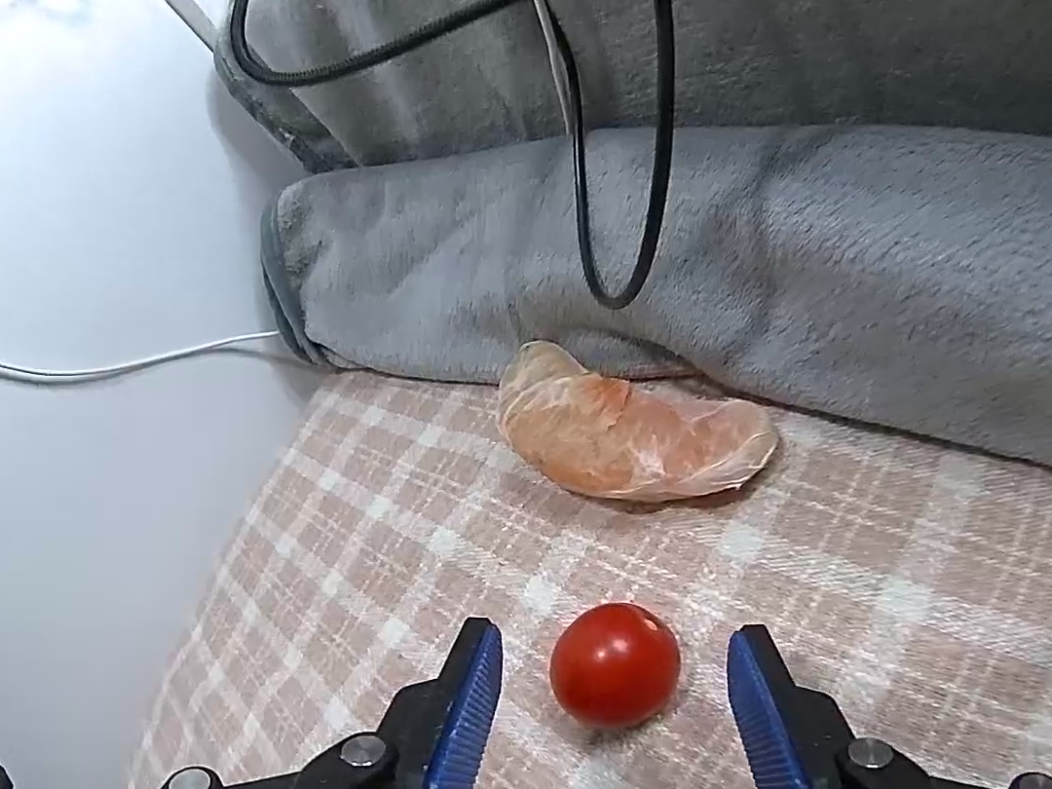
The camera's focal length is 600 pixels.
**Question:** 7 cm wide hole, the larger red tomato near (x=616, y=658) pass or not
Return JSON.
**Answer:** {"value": true}

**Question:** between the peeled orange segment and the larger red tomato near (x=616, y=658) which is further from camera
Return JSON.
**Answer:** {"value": "peeled orange segment"}

